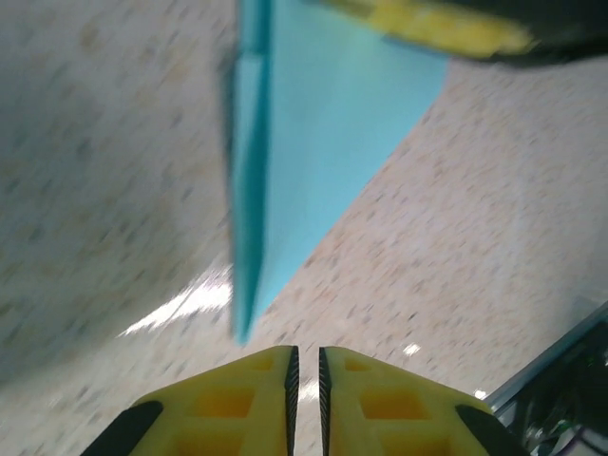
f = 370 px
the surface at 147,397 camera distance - 0.066 m
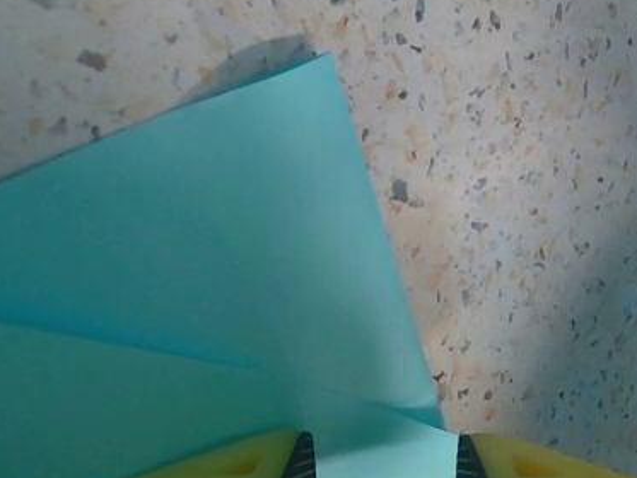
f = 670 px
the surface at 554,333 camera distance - 0.136 m
